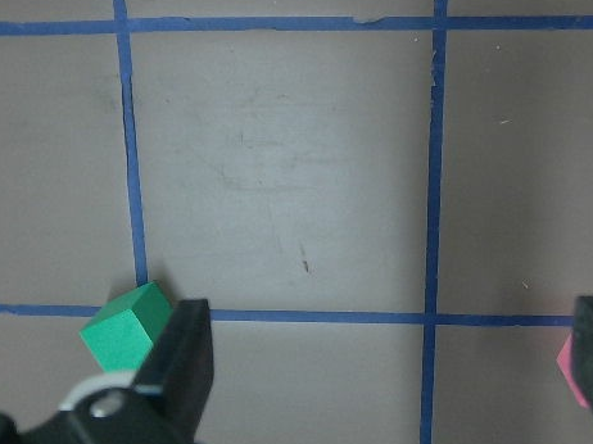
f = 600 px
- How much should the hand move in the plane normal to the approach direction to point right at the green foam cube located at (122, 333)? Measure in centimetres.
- left: 18.8 cm; down: 14.8 cm
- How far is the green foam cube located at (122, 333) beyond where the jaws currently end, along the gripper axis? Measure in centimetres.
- 26.5 cm
